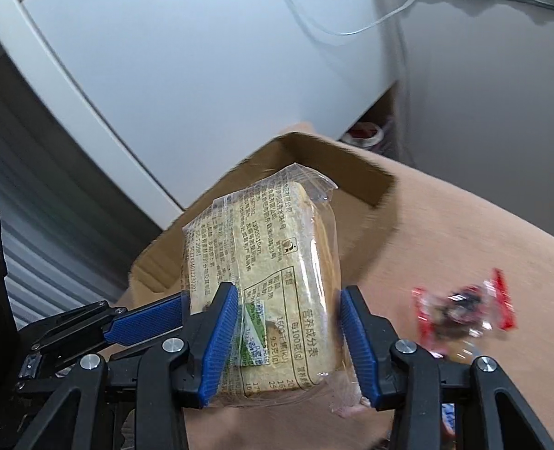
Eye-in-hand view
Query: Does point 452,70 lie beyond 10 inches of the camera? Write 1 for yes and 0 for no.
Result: 1
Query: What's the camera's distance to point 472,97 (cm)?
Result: 50.8 centimetres.
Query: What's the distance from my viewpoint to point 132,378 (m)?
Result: 0.063 metres.
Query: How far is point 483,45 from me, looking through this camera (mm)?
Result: 387 millimetres.
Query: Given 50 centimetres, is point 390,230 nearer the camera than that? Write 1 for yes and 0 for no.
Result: 1
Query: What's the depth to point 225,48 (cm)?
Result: 33.2 centimetres.
